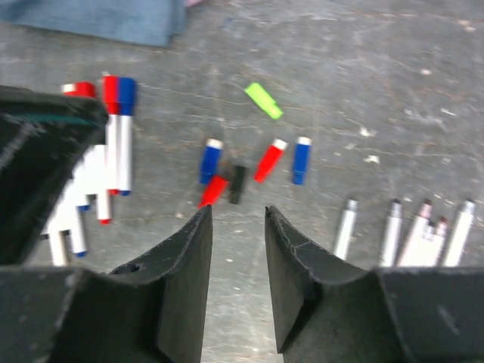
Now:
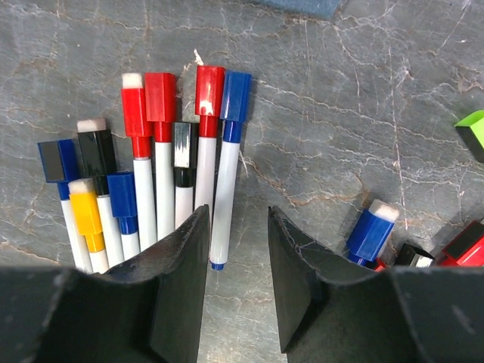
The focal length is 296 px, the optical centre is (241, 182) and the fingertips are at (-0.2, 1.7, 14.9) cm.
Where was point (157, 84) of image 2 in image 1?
[83, 88]
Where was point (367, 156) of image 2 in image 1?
[204, 117]
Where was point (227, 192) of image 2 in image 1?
[126, 145]
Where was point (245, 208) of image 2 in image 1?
[140, 156]
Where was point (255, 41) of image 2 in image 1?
[136, 64]
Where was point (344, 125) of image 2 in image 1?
[188, 102]
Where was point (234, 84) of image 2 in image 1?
[123, 83]
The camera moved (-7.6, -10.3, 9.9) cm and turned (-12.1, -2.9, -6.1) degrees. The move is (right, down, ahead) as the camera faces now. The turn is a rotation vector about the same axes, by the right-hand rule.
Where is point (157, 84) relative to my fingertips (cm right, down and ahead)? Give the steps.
Same point in image 1: (83, 88)
Lens distortion: small
Without the rotation = (83, 88) rotated by (12.1, 2.9, 6.1) degrees = (102, -1)
Disparity in y = -1 - 84 = -85 px
Pixels from centre = -1 - 182 = -183 px
Depth = (focal length * move down - pixels from centre * move ahead) / disparity = (296 * (-10.3) - (-183) * 9.9) / (-85) = (-3048.8 - (-1811.7)) / (-85) = -1237.1 / (-85) = 14.6 cm
Right of the camera = (x - centre x) * depth / focal length = (157 - 241) * 14.6 / 296 = -4.1 cm
Down from the camera = (y - centre y) * depth / focal length = (84 - 182) * 14.6 / 296 = -4.8 cm
From the fingertips = (right, down, depth) - fingertips = (-4.1, -4.8, 14.6) - (-0.2, 1.7, 14.9) = (-3.9, -6.5, -0.3) cm
Between the fingers? no
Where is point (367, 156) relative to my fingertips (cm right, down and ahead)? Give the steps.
Same point in image 1: (204, 117)
Lens distortion: small
Without the rotation = (204, 117) rotated by (12.1, 2.9, 6.1) degrees = (228, 45)
Disparity in x = 228 - 367 = -139 px
Pixels from centre = 228 - 241 = -13 px
Depth = (focal length * move right - pixels from centre * move ahead) / disparity = (296 * (-7.6) - (-13) * 9.9) / (-139) = (-2249.6 - (-128.7)) / (-139) = -2120.9 / (-139) = 15.3 cm
Right of the camera = (x - centre x) * depth / focal length = (367 - 241) * 15.3 / 296 = 6.5 cm
Down from the camera = (y - centre y) * depth / focal length = (156 - 182) * 15.3 / 296 = -1.3 cm
From the fingertips = (right, down, depth) - fingertips = (6.5, -1.3, 15.3) - (-0.2, 1.7, 14.9) = (6.7, -3.0, 0.4) cm
Between the fingers? no
